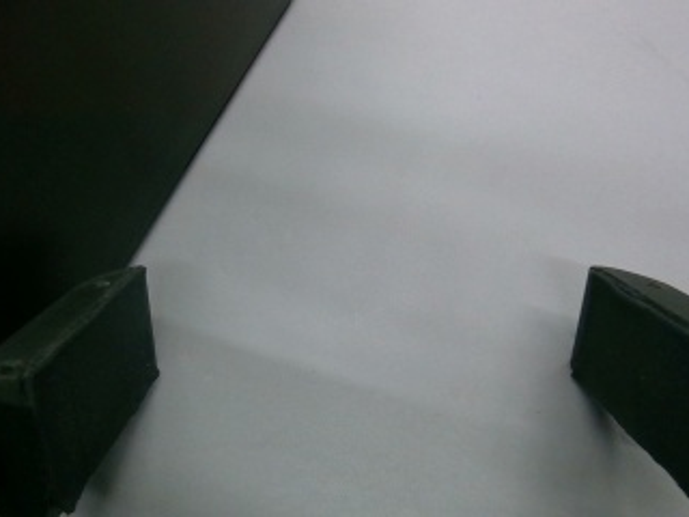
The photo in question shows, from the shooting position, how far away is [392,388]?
126 mm

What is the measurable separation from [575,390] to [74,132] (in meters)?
0.127

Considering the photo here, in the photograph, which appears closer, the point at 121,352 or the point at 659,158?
the point at 121,352

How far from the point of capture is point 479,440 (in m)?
0.120

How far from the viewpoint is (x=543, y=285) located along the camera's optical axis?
139mm

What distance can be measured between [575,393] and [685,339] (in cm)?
3.6

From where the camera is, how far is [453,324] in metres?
0.134

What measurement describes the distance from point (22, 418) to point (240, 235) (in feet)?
0.300

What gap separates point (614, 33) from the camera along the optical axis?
0.185 m

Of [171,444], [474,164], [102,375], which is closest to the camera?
[102,375]

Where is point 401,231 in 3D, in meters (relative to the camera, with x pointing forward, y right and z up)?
(0.146, 0.017, 0.008)

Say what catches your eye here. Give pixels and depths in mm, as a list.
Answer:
- dark box wall (31, 141): 95 mm

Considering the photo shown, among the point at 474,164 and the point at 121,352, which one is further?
the point at 474,164

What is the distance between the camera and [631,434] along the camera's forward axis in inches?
3.44

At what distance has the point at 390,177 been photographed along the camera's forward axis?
15.4 centimetres

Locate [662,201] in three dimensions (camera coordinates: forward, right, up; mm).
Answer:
(151, 100, 18)

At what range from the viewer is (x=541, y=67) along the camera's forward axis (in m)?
0.176

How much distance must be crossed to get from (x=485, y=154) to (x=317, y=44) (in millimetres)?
80
